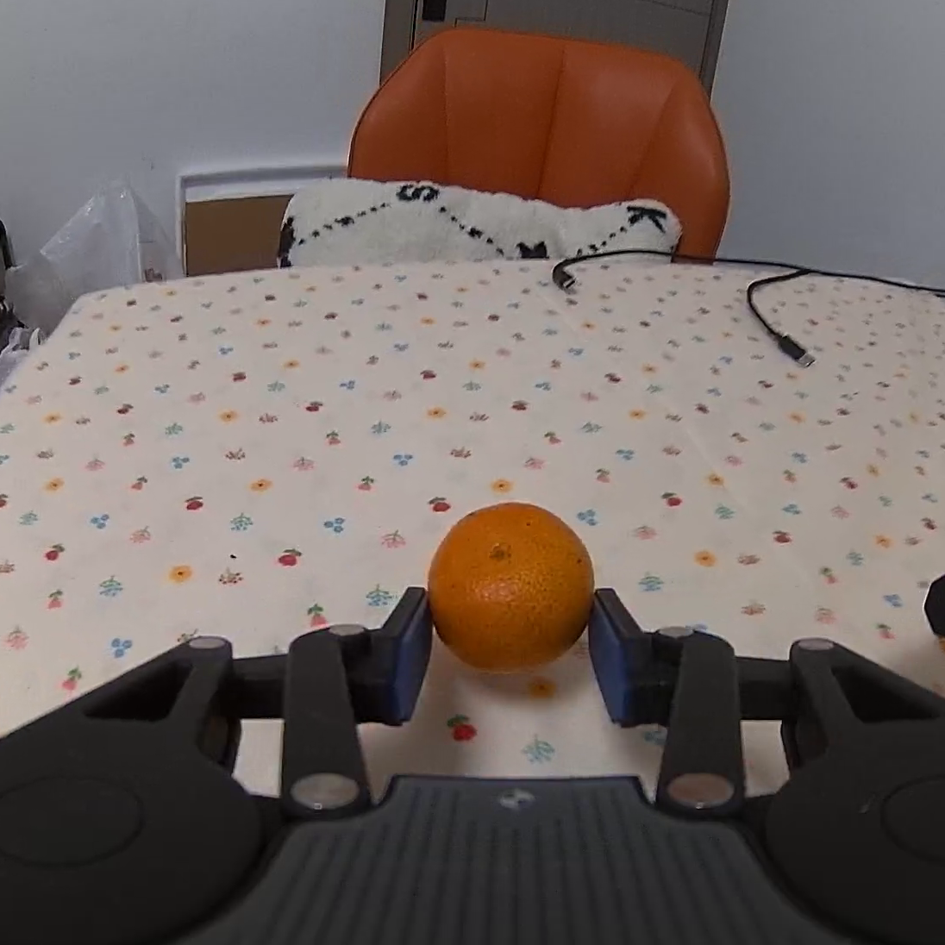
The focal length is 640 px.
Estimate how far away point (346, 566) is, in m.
0.200
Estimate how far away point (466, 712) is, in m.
0.165
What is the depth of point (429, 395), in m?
0.283
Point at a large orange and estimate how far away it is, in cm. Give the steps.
Pixel: (512, 582)
Edge pixels: (510, 503), (510, 671)
Apparent span = 671 − 503 = 168 px
Real span ≈ 4.0 cm
Distance = focal length × real span / apparent span = 640 × 4.0 / 168 = 15.2 cm
